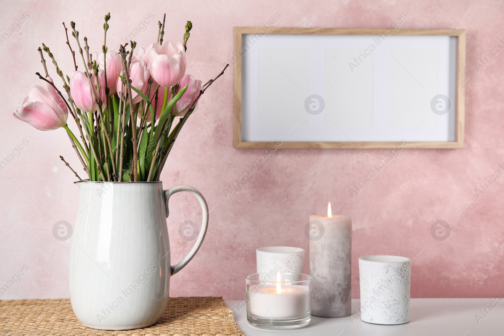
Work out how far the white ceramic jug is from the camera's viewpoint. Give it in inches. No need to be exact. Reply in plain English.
The depth is 32 inches.
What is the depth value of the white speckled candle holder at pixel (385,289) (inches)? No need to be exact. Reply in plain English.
Its depth is about 33 inches.
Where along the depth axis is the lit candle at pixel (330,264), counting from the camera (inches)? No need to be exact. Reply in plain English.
Estimated at 35 inches.
